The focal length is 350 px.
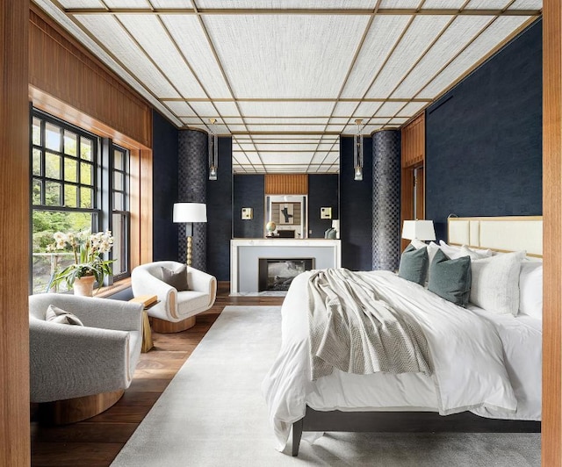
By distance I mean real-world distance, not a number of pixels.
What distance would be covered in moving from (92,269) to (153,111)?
2678 mm

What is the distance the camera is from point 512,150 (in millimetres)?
3053

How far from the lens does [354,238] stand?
631 cm

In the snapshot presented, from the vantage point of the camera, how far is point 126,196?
4707mm

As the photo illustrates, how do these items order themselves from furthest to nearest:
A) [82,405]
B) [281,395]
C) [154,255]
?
[154,255] > [82,405] > [281,395]

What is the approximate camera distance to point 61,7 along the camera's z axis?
2.61 m

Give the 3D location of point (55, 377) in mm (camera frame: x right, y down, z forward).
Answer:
(-1317, 844, 2053)

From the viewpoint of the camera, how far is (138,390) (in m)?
2.66

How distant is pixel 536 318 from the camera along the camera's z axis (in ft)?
7.26

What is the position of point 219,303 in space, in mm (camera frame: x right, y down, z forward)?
(-944, 1080, 5434)

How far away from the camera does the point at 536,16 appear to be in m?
2.72

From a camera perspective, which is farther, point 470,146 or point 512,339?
point 470,146

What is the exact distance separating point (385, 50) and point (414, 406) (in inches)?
115

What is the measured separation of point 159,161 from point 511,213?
4.41 metres

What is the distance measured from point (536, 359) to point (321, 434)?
50.9 inches

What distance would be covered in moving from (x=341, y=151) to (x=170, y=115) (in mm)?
2900

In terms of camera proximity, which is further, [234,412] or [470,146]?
[470,146]

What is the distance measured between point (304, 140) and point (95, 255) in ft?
13.0

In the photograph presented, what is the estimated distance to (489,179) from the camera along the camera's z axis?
11.2ft

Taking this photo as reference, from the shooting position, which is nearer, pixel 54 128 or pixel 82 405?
pixel 82 405

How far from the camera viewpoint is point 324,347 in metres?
1.90

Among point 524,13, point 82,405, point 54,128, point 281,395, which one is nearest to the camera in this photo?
point 281,395

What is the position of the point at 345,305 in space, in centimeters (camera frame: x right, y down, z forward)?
(44, 49, 238)
